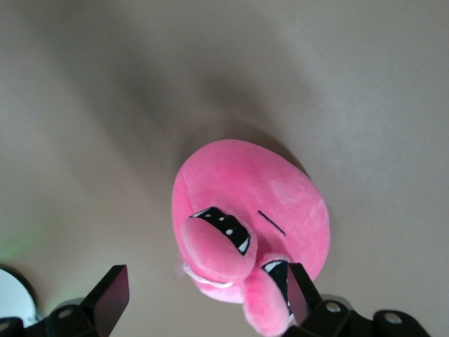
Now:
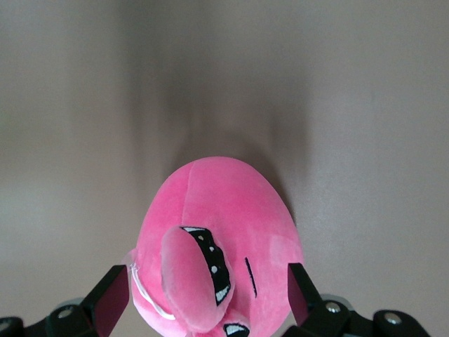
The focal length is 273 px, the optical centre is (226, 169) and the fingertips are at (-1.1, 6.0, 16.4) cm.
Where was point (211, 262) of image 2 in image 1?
[224, 228]
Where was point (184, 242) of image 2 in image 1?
[194, 225]
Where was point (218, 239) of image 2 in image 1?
[227, 209]
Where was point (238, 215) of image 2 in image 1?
[233, 183]
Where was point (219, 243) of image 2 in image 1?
[230, 211]
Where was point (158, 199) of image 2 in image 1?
[172, 207]
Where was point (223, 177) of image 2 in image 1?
[208, 161]
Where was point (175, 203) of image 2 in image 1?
[184, 202]
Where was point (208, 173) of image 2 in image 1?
[195, 166]
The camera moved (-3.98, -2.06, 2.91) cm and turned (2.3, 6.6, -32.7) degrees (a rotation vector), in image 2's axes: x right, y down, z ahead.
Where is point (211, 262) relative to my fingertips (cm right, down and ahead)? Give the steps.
In image 1: (224, 228)
Lens distortion: small
Without the rotation = (224, 228) rotated by (-2.3, -6.6, 32.7) degrees = (158, 220)
Parallax in x = 158 - 211 = -53 px
Pixels from centre = 158 - 226 = -68 px
Depth = (focal length * move right - pixels from centre * move ahead) / parallax = (273 * (-3.98) - (-68) * 2.91) / (-53) = (-1086.54 - (-197.88)) / (-53) = -888.66 / (-53) = 16.8 cm
Right of the camera = (x - centre x) * depth / focal length = (211 - 226) * 16.8 / 273 = -0.9 cm
Down from the camera = (y - centre y) * depth / focal length = (262 - 169) * 16.8 / 273 = 5.7 cm
From the fingertips = (right, down, depth) - fingertips = (-0.9, 5.7, 16.8) - (-1.1, 6.0, 16.4) = (0.2, -0.3, 0.4) cm
Between the fingers? yes
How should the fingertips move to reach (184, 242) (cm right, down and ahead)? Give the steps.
In image 1: (194, 225)
Lens distortion: small
Without the rotation = (194, 225) rotated by (-2.3, -6.6, 32.7) degrees = (133, 201)
Parallax in x = 133 - 184 = -51 px
Pixels from centre = 133 - 226 = -93 px
Depth = (focal length * move right - pixels from centre * move ahead) / parallax = (273 * (-3.98) - (-93) * 2.91) / (-51) = (-1086.54 - (-270.63)) / (-51) = -815.91 / (-51) = 16.0 cm
Right of the camera = (x - centre x) * depth / focal length = (184 - 226) * 16.0 / 273 = -2.5 cm
Down from the camera = (y - centre y) * depth / focal length = (242 - 169) * 16.0 / 273 = 4.3 cm
From the fingertips = (right, down, depth) - fingertips = (-2.5, 4.3, 16.0) - (-1.1, 6.0, 16.4) = (-1.4, -1.7, -0.4) cm
Between the fingers? maybe
